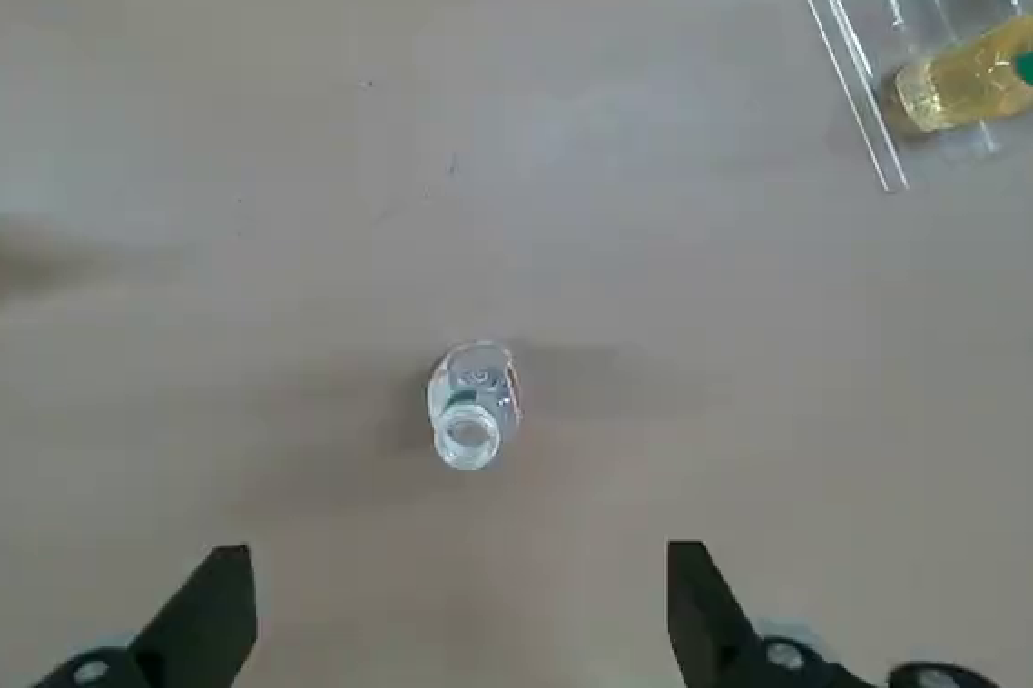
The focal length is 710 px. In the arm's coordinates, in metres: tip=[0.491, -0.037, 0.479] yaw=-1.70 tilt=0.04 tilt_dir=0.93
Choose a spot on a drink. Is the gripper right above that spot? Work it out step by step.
Drink: pixel (472, 396)
Spot straight below the gripper: (517, 310)
Gap right in the picture ≈ -0.027 m
Gap up in the picture ≈ -0.042 m
Picture right, in the arm's axes = (cos(yaw), sin(yaw)) = (cos(-1.70), sin(-1.70)) = (-0.129, -0.992)
Picture up, in the arm's axes = (-sin(yaw), cos(yaw)) = (0.992, -0.129)
Move = gap right × picture right + gap up × picture up = -0.027 × (-0.129, -0.992) + (-0.042) × (0.992, -0.129) = (-0.038, 0.032) m
Target = tip + move = (0.491, -0.037) + (-0.038, 0.032) = (0.453, -0.005) m
Distance to move = √((-0.038)² + 0.032²) = 0.050 m
Lined up (within 0.02 m)? 0.050 ≥ 0.02, so no
